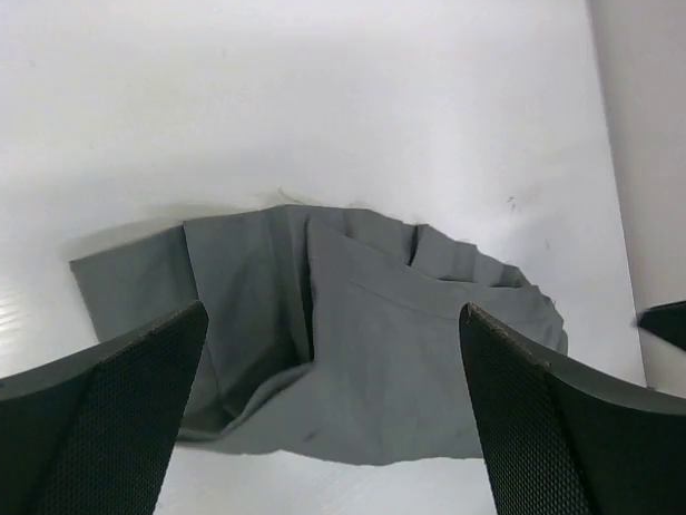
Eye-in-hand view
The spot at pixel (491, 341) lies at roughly 11.3 cm from the camera.
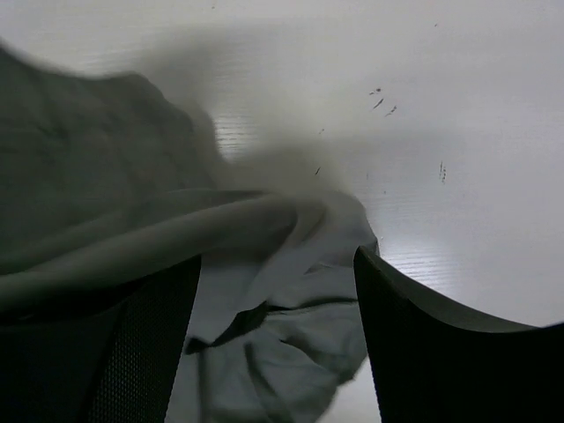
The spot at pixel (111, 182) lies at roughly 30.1 cm from the camera.
